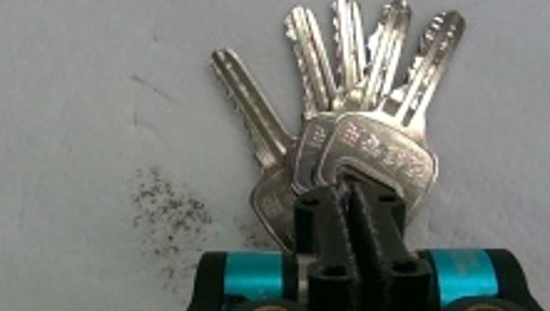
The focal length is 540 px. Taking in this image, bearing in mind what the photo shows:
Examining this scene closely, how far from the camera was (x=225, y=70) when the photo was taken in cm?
12.9

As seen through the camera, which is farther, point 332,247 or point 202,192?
point 202,192

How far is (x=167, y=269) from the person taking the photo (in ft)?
0.398

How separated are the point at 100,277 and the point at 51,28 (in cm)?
6.3

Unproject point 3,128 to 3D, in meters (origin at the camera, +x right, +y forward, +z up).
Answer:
(-0.066, 0.134, 0.006)

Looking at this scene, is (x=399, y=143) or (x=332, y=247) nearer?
(x=332, y=247)

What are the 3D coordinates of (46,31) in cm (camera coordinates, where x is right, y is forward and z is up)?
(-5.6, 13.8, 3.0)

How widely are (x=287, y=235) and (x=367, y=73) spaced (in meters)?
0.041

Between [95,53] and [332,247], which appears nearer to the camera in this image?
[332,247]

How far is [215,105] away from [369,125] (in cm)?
3.6

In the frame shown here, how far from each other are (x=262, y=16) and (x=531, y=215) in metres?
0.075

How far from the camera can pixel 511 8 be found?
0.124 meters

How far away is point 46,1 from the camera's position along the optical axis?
0.140 metres

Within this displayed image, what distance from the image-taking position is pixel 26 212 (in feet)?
0.421

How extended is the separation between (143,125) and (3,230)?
0.136ft

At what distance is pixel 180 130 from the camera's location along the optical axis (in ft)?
0.420

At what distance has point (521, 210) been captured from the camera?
0.114 meters

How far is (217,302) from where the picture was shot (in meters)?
0.081

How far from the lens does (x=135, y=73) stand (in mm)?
132

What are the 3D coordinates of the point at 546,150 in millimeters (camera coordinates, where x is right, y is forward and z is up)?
(59, 116, 1)

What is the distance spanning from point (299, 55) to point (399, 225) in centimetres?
5.3
